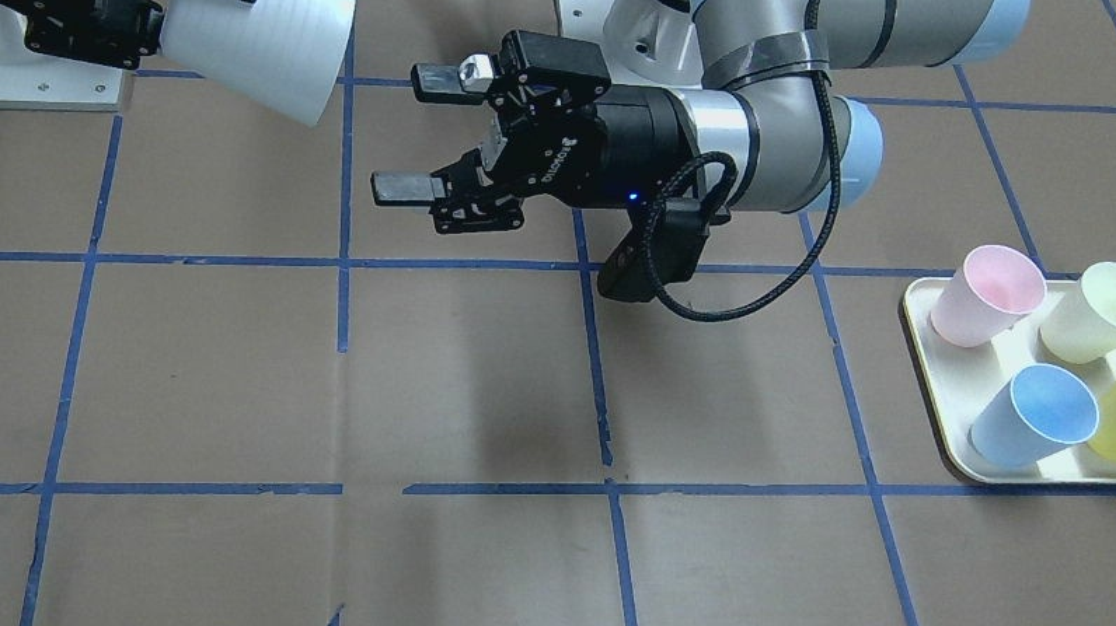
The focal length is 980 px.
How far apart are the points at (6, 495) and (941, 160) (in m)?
1.02
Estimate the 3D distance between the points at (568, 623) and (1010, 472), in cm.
43.1
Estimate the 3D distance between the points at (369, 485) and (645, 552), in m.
0.24
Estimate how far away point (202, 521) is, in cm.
83.0
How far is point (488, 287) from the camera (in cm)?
96.0
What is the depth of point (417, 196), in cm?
59.8
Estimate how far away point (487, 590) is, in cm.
81.2
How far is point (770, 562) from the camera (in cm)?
83.7
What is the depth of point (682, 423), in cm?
89.9
